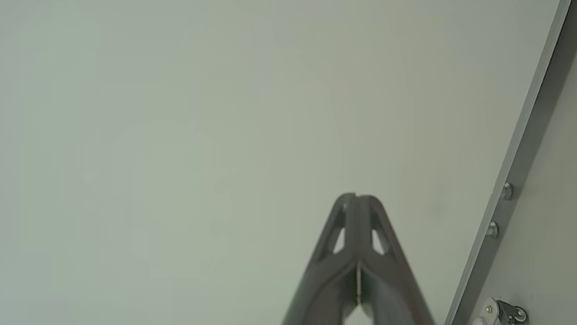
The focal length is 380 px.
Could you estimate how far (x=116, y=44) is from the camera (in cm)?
61.1

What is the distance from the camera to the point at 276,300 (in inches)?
33.30

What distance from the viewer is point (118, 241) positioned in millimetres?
780

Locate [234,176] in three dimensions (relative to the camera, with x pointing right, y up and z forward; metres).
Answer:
(-0.095, -0.028, 0.708)

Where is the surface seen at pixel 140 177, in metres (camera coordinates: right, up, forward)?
(-0.259, -0.028, 0.711)

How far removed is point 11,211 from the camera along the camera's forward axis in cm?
75.3

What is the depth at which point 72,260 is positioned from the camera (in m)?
0.804

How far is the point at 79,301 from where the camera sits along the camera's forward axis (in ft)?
2.807

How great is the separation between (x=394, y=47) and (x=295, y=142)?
23.3cm

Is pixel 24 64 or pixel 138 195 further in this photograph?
pixel 138 195

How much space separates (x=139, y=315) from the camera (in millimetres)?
872

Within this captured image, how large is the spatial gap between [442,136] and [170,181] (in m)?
0.503

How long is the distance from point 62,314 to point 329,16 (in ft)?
2.752

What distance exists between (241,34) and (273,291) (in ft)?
1.771

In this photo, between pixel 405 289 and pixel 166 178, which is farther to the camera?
pixel 166 178

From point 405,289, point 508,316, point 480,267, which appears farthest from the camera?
point 480,267

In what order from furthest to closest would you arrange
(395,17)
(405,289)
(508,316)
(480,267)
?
1. (480,267)
2. (508,316)
3. (395,17)
4. (405,289)

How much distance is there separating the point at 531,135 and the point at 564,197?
161 millimetres

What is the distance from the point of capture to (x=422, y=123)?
2.134 ft

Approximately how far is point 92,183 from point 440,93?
0.634 metres

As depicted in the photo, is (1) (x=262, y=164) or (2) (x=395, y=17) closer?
(2) (x=395, y=17)

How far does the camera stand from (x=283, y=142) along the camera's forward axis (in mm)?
676

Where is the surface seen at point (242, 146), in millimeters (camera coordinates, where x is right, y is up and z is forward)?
(-78, 27, 681)
